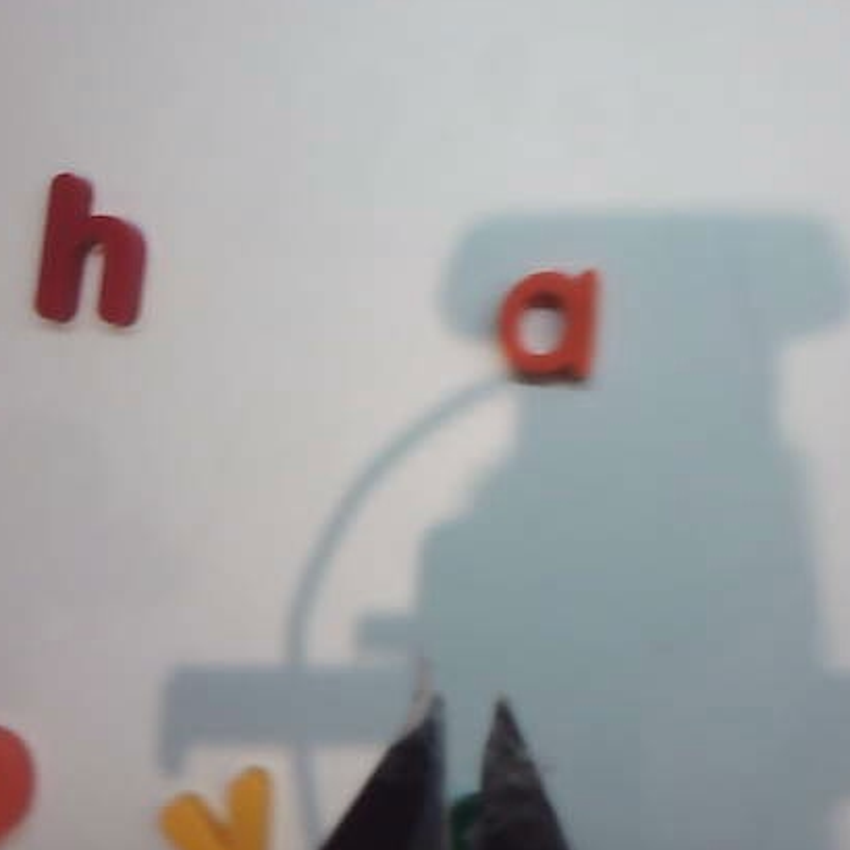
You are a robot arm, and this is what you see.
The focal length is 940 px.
- How far to the side of the end effector does the dark red letter near (75, 231) lie (millimetres)?
- left 96 millimeters
- How far forward, along the gripper's axis, is the dark red letter near (75, 231) from the tips of the jaws (millimetres)?
- 123 millimeters
